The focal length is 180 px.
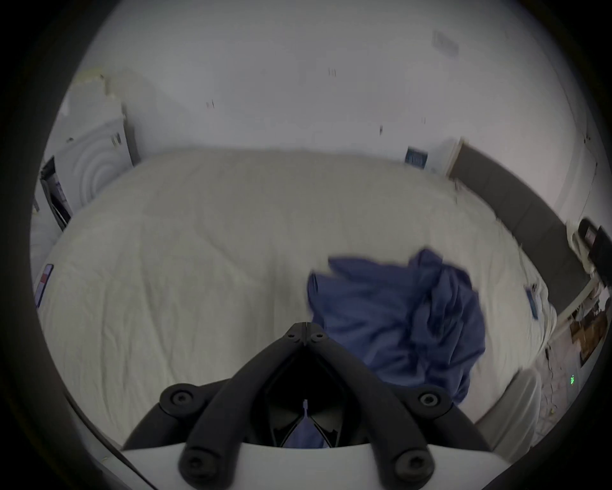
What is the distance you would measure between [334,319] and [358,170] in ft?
2.114

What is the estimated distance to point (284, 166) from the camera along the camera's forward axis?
2.093 ft

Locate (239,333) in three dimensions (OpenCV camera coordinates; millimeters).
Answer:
(-92, 121, 220)

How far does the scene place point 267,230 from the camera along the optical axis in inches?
14.42

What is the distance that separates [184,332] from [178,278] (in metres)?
0.101

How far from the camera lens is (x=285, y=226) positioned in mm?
379

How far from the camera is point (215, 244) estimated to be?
323mm

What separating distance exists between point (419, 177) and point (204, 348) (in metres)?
1.041

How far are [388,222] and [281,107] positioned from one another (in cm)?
82.1

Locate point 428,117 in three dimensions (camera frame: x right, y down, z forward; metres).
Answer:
(0.760, -0.795, 0.766)

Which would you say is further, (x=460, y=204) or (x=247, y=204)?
(x=460, y=204)

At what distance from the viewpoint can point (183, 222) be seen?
13.90 inches

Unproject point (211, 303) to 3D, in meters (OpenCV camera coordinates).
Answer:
(-0.145, 0.089, 0.243)

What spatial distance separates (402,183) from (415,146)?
545 mm

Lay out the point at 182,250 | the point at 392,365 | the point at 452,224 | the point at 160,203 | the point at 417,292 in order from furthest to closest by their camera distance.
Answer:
1. the point at 452,224
2. the point at 160,203
3. the point at 182,250
4. the point at 417,292
5. the point at 392,365

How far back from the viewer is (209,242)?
1.064 ft

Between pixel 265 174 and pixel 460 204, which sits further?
pixel 460 204

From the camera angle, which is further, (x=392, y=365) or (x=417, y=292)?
(x=417, y=292)

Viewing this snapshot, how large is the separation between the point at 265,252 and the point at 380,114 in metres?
1.015

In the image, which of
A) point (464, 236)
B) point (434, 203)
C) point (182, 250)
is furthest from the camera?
point (434, 203)

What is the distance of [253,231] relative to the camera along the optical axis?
358mm

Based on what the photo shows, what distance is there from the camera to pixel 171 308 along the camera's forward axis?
223 mm

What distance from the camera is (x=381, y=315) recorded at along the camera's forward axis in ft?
0.796
